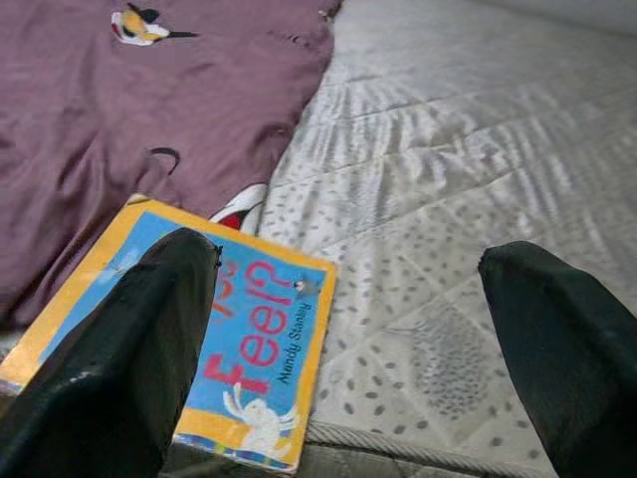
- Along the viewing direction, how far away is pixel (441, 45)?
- 0.901 m.
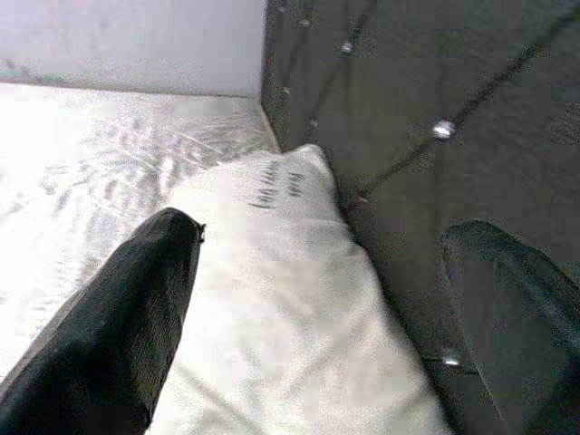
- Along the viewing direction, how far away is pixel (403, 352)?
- 0.345 m.
